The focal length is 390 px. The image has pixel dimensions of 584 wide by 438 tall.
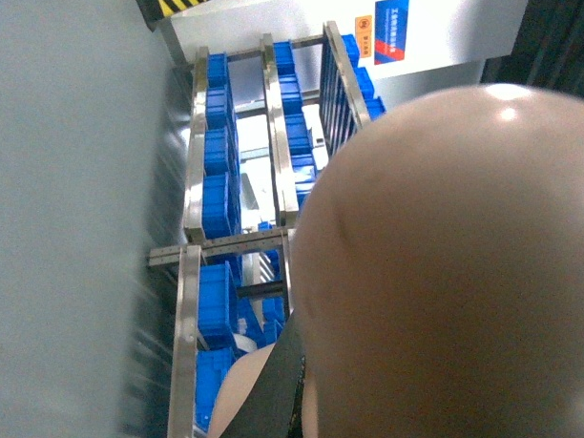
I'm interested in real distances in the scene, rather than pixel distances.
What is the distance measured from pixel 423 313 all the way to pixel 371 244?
0.012 meters

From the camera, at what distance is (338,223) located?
0.061 meters

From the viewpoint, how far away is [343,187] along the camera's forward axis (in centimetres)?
6.2

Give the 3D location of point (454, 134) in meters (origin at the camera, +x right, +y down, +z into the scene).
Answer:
(0.024, -0.013, 0.056)

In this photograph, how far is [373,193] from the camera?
2.27 inches

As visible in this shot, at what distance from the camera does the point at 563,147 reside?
0.051 meters

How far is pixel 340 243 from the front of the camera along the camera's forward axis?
2.37 inches

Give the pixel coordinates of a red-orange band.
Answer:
(384, 49)

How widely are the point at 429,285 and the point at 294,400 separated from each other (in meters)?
0.041

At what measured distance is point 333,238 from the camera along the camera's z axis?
62mm

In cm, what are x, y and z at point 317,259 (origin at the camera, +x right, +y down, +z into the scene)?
(0.4, 0.7, 6.4)

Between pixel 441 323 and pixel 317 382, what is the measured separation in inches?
0.98

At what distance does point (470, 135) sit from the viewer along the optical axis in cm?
5.5

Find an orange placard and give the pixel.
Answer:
[363,29]

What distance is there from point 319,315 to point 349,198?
0.065ft

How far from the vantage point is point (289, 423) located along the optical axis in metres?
0.071
